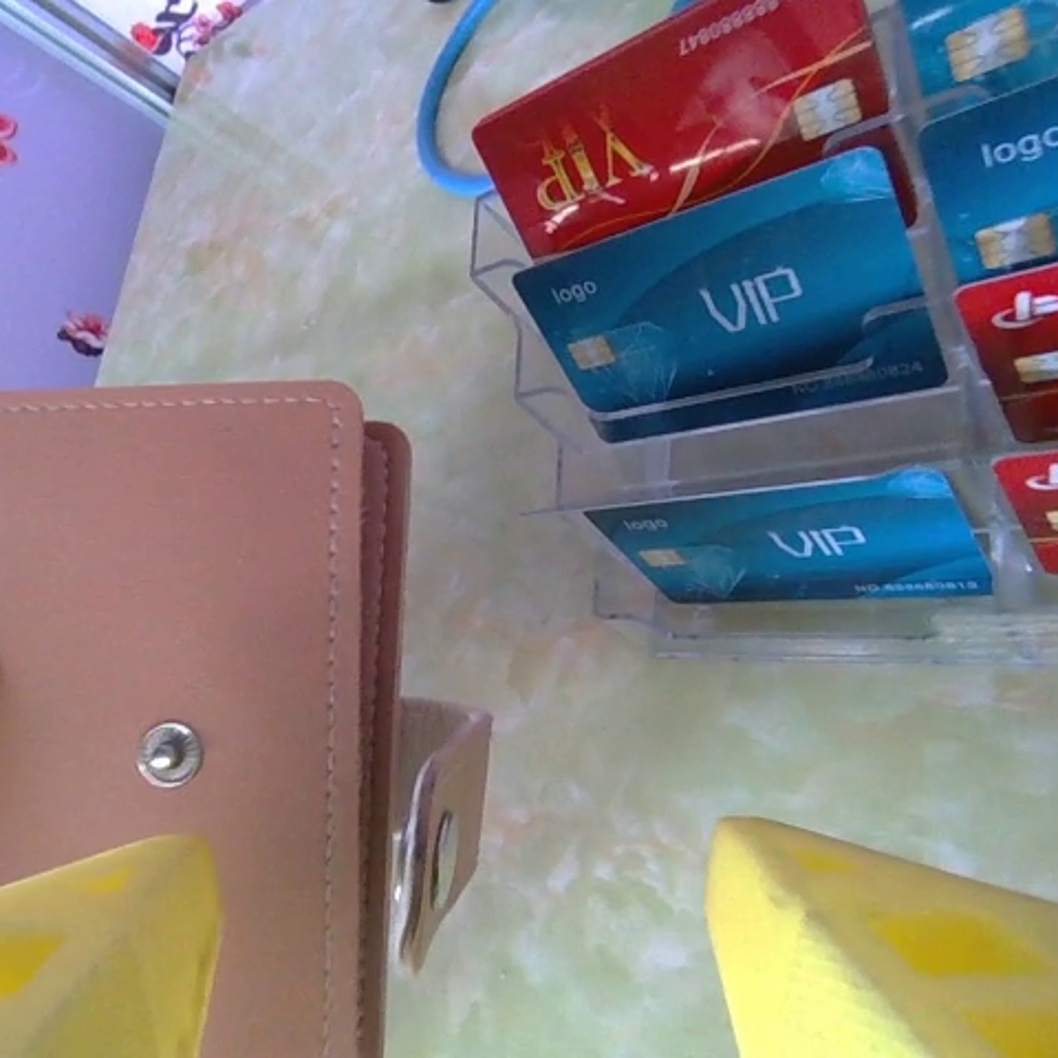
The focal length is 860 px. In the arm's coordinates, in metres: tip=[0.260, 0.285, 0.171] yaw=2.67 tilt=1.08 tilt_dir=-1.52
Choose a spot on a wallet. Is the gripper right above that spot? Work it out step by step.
Wallet: pixel (128, 662)
Spot straight below the gripper: (932, 890)
Error right in the image ≈ -0.044 m
Error up in the image ≈ 0.029 m
Image right, in the arm's axes = (cos(yaw), sin(yaw)) = (cos(2.67), sin(2.67)) = (-0.891, 0.454)
Image up, in the arm's axes = (-sin(yaw), cos(yaw)) = (-0.454, -0.891)
Move = error right × image right + error up × image up = -0.044 × (-0.891, 0.454) + 0.029 × (-0.454, -0.891) = (0.026, -0.046) m
New position = tip + move = (0.260, 0.285) + (0.026, -0.046) = (0.286, 0.239) m
Length of the move = √(0.026² + (-0.046)²) = 0.053 m
Lined up (within 0.02 m)? 0.053 ≥ 0.02, so no
